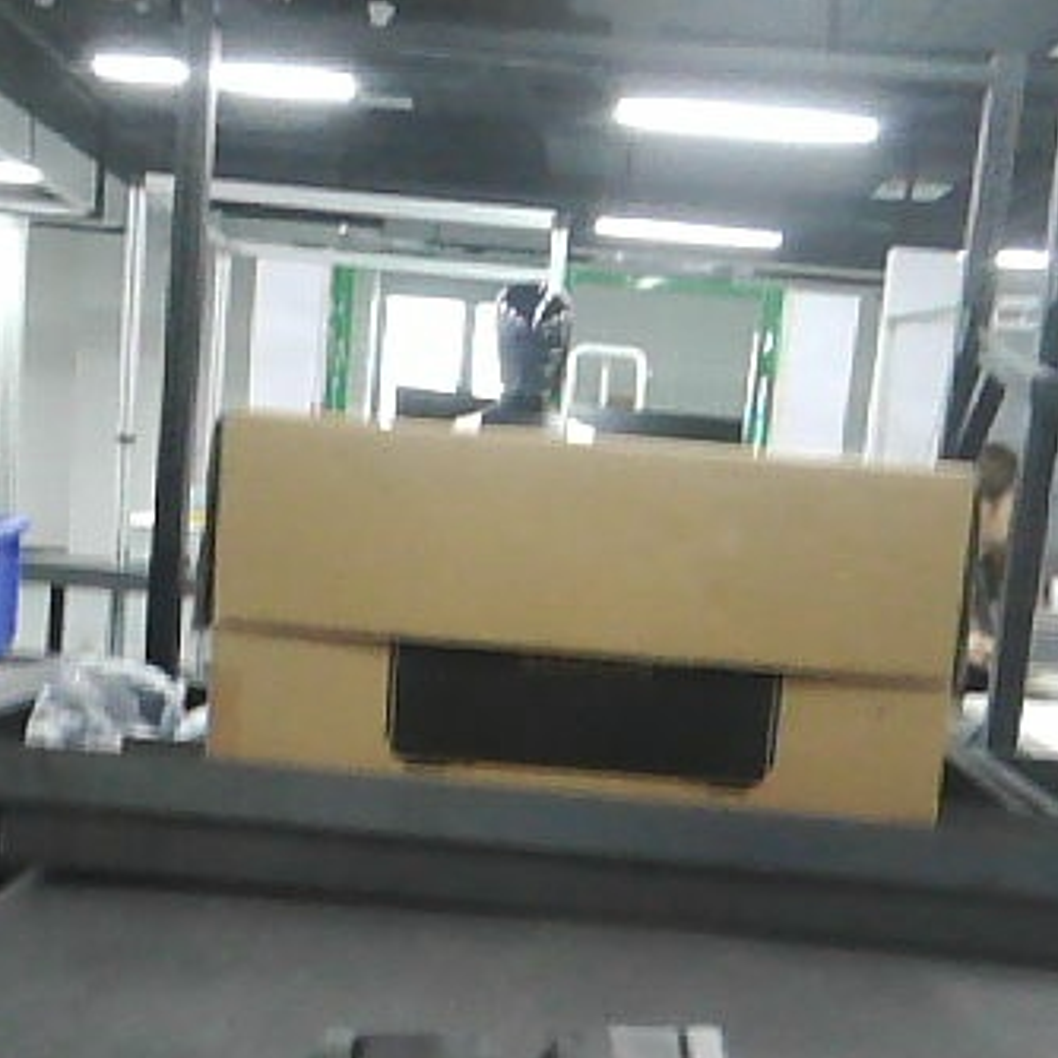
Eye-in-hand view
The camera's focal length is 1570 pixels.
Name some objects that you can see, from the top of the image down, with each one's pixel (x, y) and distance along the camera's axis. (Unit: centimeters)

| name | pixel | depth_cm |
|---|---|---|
| brown cardboard box | [353, 562] | 94.9 |
| clear plastic bag | [90, 701] | 153.0 |

